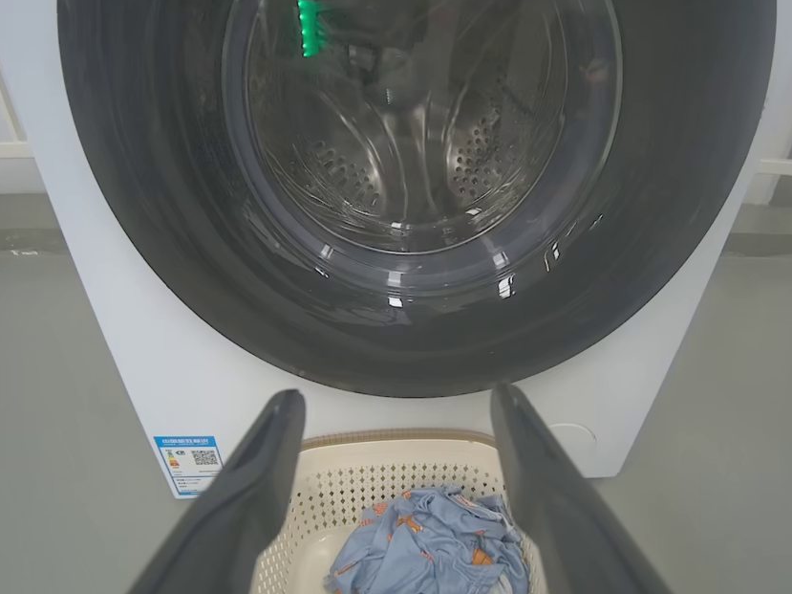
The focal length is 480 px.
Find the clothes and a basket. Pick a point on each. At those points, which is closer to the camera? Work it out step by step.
Clothes: at (430, 556), depth ≈ 45.3 cm
Basket: at (334, 460), depth ≈ 52.1 cm
Compare the depths: 45.3 < 52.1
Answer: clothes
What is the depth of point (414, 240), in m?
0.445
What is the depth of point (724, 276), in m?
1.151
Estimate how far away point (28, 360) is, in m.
0.763
